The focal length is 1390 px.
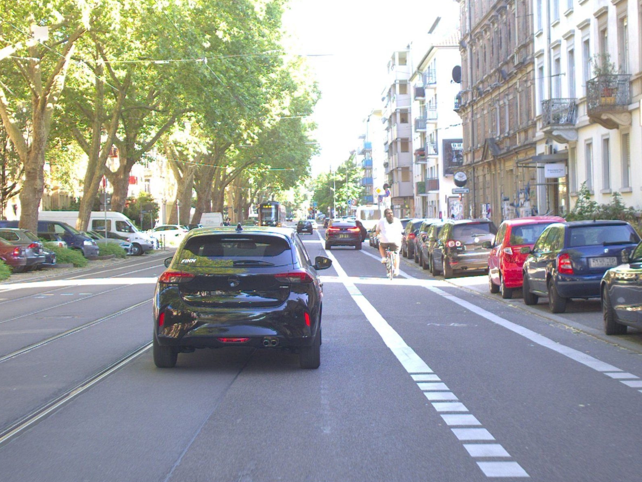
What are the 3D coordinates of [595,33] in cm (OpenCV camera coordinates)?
(992, -744, 5044)

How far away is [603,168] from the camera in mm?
50526

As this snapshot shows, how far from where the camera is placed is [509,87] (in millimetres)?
71882

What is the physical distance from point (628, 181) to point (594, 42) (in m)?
7.23

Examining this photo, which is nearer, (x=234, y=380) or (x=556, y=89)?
(x=234, y=380)

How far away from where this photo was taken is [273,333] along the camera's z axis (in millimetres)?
13254

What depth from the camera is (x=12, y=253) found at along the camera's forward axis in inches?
1914

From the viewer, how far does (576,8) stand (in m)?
54.2

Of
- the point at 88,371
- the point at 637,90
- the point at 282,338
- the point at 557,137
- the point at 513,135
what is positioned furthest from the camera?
the point at 513,135

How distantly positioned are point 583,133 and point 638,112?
8757mm

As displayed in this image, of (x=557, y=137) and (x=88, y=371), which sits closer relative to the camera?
(x=88, y=371)

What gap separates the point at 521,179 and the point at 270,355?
57531 millimetres

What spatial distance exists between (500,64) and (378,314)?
2180 inches

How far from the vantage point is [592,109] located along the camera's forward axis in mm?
51496

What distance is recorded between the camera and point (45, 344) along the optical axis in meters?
17.9

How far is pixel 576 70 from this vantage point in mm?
54628

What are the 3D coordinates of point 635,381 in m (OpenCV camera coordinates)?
(2.96, 1.31, 13.13)

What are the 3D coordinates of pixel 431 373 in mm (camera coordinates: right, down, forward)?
(1093, 1308, 13861)

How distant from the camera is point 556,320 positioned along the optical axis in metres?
21.6

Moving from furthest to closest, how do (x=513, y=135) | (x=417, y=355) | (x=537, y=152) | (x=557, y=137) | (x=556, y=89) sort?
1. (x=513, y=135)
2. (x=537, y=152)
3. (x=556, y=89)
4. (x=557, y=137)
5. (x=417, y=355)

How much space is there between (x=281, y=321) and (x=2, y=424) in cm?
352

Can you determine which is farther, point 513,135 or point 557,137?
point 513,135

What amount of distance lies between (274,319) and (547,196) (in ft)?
159
